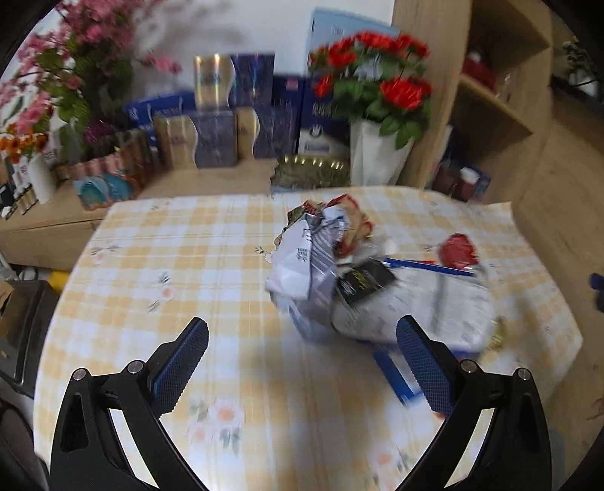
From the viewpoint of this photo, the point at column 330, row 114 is 61.3 centimetres away.
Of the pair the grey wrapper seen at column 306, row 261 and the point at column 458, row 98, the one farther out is the point at column 458, row 98.
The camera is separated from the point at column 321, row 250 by 22.4 centimetres.
